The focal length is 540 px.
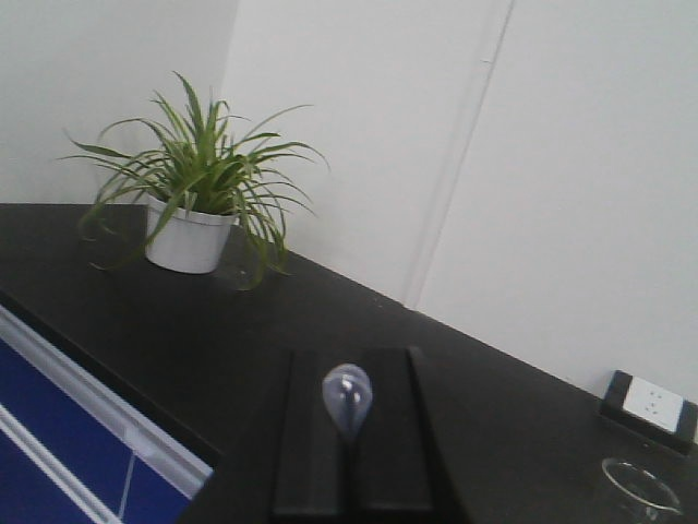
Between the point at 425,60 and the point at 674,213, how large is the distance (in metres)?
0.595

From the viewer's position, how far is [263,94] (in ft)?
4.744

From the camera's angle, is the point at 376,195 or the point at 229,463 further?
the point at 376,195

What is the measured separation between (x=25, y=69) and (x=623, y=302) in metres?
1.271

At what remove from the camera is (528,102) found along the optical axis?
1107 mm

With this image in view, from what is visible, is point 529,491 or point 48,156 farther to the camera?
point 48,156

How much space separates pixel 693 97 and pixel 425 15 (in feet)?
1.836

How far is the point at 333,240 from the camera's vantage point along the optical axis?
4.485 ft

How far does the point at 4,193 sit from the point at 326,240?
2.346 ft

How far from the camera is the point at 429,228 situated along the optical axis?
48.51 inches

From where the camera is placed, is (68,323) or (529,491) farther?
(68,323)

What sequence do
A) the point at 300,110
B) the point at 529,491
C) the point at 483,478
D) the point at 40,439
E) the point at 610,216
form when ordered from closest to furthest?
1. the point at 483,478
2. the point at 529,491
3. the point at 40,439
4. the point at 610,216
5. the point at 300,110

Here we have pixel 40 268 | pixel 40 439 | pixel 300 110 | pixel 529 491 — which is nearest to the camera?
pixel 529 491

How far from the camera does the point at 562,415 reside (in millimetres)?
957

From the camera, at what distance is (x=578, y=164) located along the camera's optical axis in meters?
1.067

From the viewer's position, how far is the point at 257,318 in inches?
38.02

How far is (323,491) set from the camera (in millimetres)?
76

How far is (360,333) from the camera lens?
1.033 metres

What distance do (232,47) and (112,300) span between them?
889 millimetres

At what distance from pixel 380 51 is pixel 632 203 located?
64.2cm

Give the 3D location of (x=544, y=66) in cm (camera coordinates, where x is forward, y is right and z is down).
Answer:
(108.6, 39.5, -36.3)

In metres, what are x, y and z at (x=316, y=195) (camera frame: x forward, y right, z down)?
(1.381, -0.082, -0.129)

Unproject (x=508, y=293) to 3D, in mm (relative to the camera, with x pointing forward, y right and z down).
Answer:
(1156, 344, 101)
